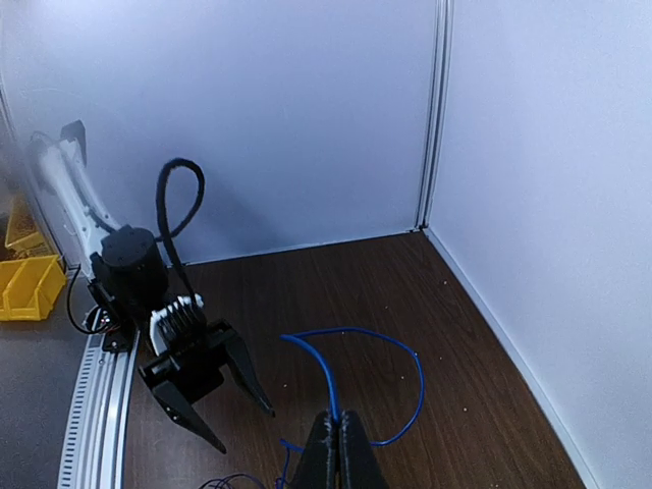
Relative to the camera, is the point at <312, 147> nearer than the point at <493, 58>? Return a boolean.
false

How far is the point at <404, 231> from where the picture was taken, in cm?
~94.6 centimetres

am i right that the point at <316, 312> is further from camera than the point at <466, 420>
Return a boolean.
true

ok so the point at <354, 365> and the point at <589, 387>, which one is further away from the camera in this shot
the point at <354, 365>

How far is the point at <404, 231> located from the point at <466, 420>, in cm?
~56.2 centimetres

